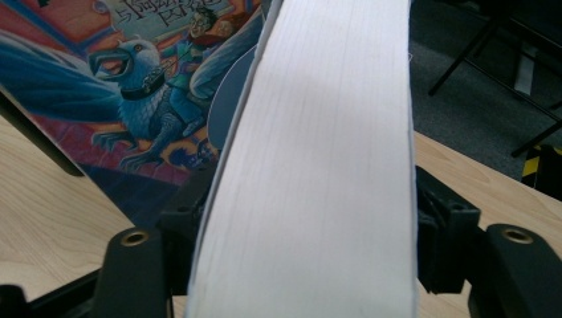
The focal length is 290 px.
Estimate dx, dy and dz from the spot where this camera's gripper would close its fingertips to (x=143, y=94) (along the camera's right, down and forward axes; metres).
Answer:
(-0.102, -0.050, 0.083)

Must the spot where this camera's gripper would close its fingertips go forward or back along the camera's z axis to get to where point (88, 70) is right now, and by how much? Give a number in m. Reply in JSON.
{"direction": "forward", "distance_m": 0.050}

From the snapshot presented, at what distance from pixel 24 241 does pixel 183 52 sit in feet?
0.75

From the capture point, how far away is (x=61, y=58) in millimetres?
150

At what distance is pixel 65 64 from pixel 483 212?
15.62 inches

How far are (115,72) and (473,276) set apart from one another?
0.20 m

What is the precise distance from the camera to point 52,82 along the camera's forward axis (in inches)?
5.95

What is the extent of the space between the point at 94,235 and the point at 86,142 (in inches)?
5.12

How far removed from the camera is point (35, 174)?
289 mm

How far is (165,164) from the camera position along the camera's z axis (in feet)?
0.78

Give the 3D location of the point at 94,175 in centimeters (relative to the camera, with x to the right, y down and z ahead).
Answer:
(-12.5, 1.1, 19.3)

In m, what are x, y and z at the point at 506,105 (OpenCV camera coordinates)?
(1.065, -0.253, 1.344)

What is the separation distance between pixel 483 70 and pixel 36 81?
1386mm

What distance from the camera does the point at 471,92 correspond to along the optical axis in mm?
1364

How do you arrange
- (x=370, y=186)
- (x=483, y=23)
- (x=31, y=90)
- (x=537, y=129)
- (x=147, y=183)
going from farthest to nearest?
(x=483, y=23) > (x=537, y=129) > (x=147, y=183) > (x=31, y=90) > (x=370, y=186)

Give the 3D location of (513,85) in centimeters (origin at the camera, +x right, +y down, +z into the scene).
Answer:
(110.4, -34.9, 135.4)

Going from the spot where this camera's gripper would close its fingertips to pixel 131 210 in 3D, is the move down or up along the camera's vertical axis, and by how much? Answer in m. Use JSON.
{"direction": "down", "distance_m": 0.035}

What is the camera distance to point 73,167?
279mm

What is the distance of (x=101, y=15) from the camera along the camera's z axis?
0.15 meters

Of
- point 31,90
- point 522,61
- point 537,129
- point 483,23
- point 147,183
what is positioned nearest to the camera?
point 31,90

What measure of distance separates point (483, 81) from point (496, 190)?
1.37 meters

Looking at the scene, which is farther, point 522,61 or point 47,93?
point 522,61

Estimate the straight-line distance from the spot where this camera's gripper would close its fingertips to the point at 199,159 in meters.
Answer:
0.17

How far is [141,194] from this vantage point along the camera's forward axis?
0.759 ft

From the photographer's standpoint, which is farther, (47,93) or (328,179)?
(47,93)

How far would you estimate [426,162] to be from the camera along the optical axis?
1.135ft

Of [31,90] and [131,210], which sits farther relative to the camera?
[131,210]
